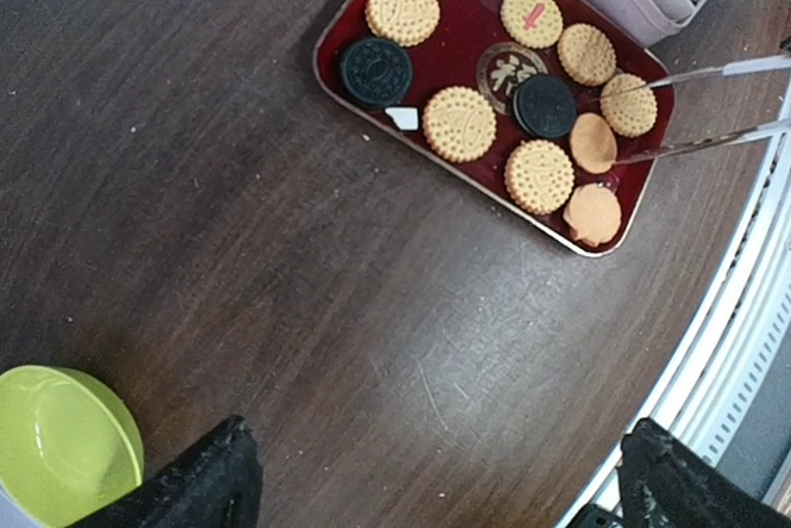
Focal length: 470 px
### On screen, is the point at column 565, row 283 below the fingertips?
no

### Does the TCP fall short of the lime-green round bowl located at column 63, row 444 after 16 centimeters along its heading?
no

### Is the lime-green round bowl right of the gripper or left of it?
left

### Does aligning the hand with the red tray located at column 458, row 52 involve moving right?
yes

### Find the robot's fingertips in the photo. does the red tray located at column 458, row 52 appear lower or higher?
higher

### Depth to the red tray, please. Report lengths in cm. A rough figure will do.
31 centimeters

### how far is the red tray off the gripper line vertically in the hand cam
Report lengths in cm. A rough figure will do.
5 centimeters up

